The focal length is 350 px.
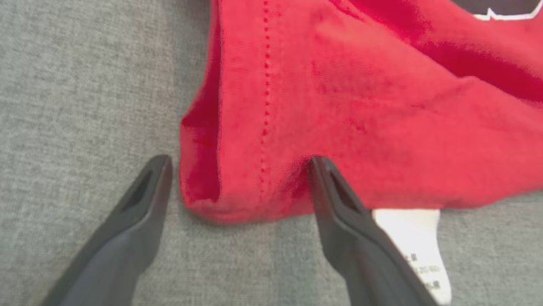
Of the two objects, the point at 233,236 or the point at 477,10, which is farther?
the point at 477,10

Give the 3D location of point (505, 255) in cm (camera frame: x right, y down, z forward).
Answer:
(8.8, 3.9, 14.0)

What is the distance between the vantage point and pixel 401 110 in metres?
0.121

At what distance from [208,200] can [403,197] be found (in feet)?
0.220

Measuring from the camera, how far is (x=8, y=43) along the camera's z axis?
0.289 feet

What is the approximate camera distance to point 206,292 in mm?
89

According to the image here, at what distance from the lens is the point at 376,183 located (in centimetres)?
11.6

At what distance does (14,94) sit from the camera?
8.4cm

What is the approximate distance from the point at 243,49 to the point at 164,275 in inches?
2.41

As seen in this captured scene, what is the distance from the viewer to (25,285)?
72 mm

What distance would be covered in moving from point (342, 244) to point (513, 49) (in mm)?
130

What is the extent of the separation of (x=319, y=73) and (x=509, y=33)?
13.4 cm

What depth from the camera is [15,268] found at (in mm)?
72

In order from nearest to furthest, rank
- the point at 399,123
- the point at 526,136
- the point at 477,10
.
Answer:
1. the point at 399,123
2. the point at 526,136
3. the point at 477,10

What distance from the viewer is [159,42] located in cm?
10.9

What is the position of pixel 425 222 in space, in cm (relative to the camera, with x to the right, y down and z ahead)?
(5.3, 2.4, 12.6)

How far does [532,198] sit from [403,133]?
0.267ft

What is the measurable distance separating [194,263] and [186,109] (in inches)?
1.79

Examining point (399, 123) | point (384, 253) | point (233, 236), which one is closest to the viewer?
point (384, 253)

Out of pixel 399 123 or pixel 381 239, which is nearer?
pixel 381 239

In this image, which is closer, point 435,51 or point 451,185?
point 451,185

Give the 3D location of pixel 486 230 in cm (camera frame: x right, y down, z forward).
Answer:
(8.0, 2.9, 13.9)

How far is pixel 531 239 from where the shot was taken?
149mm
